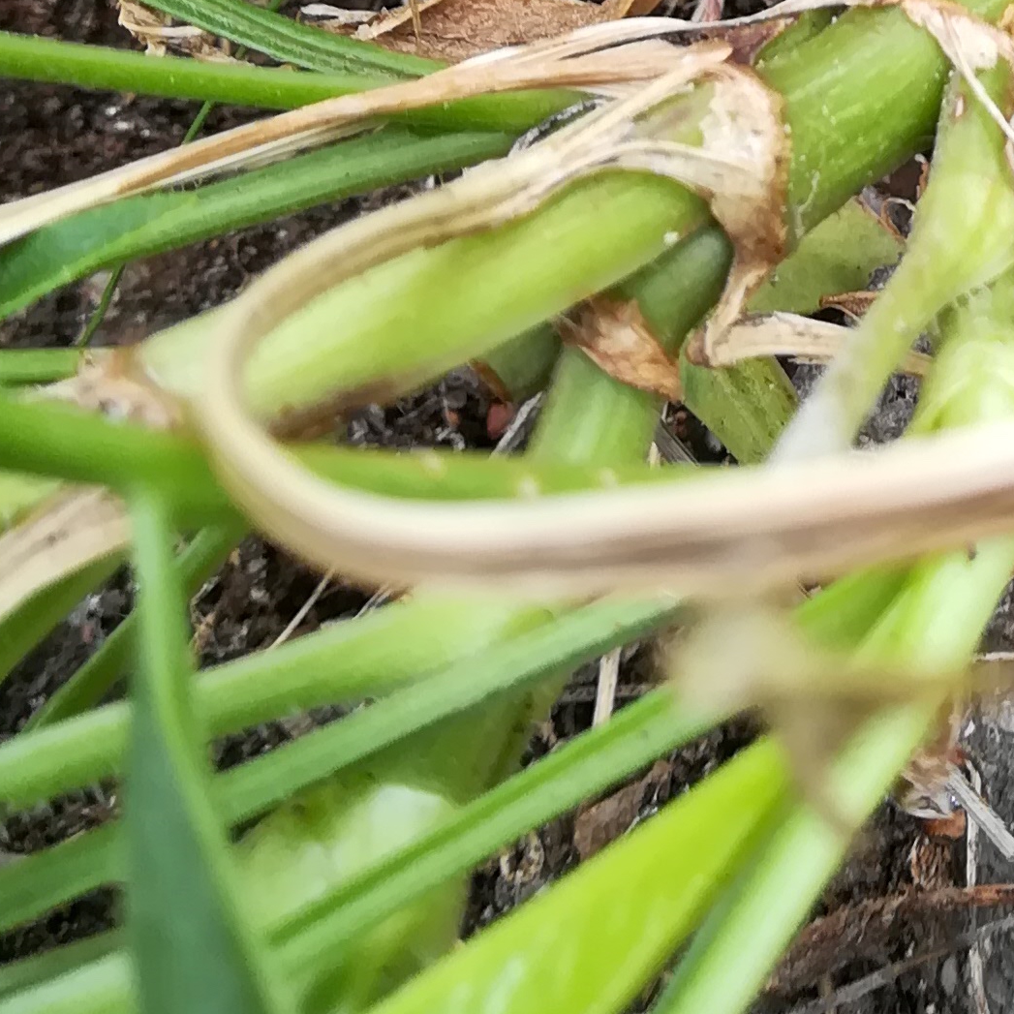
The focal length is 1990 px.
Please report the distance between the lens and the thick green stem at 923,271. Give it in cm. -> 14.1
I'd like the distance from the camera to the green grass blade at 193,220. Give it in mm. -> 149
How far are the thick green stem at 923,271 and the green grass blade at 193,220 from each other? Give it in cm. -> 5.5
